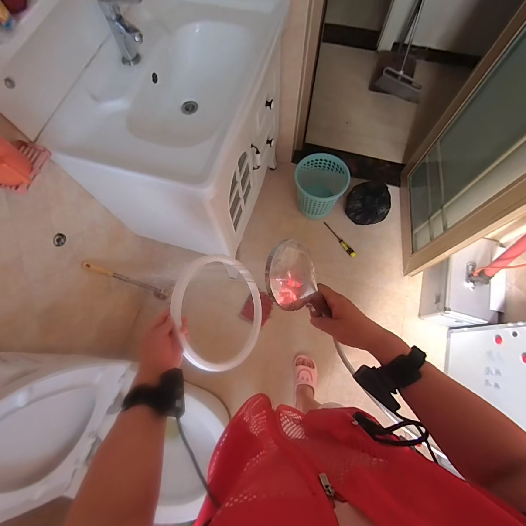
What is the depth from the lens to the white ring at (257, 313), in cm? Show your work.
Edge pixels: (216, 254), (215, 372)
True span across the line of sight ≈ 28.3 cm
Apparent span = sqrt((216 - 215)^2 + (372 - 254)^2) = 118 px
Focal length ≈ 270 px
Depth = focal length * true span / apparent span = 270 * 28.3 / 118 = 64.8 cm
